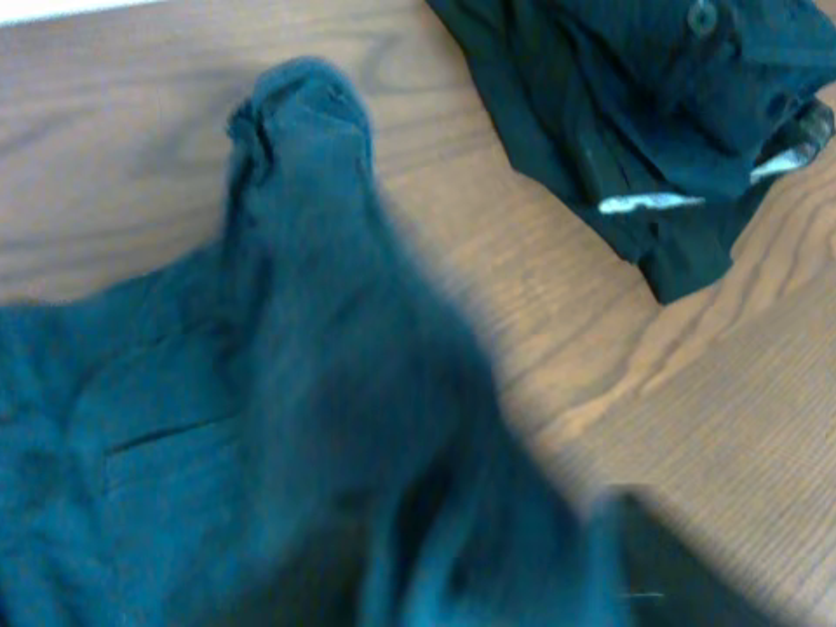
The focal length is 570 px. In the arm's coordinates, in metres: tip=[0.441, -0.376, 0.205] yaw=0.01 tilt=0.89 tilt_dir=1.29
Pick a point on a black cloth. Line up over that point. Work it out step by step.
Black cloth: pixel (643, 98)
Going straight down, the gripper lands at: (350, 529)
Gap right in the image ≈ 0.134 m
Gap up in the image ≈ 0.238 m
Image right, in the arm's axes = (cos(yaw), sin(yaw)) = (cos(0.01), sin(0.01)) = (1.000, 0.010)
Image up, in the arm's axes = (-sin(yaw), cos(yaw)) = (-0.010, 1.000)
Move = gap right × image right + gap up × image up = 0.134 × (1.000, 0.010) + 0.238 × (-0.010, 1.000) = (0.132, 0.239) m
Goal = tip + move = (0.441, -0.376) + (0.132, 0.239) = (0.573, -0.137) m
Length of the move = √(0.132² + 0.239²) = 0.273 m
Lined up before moving (within 0.02 m)? 0.273 ≥ 0.02, so no
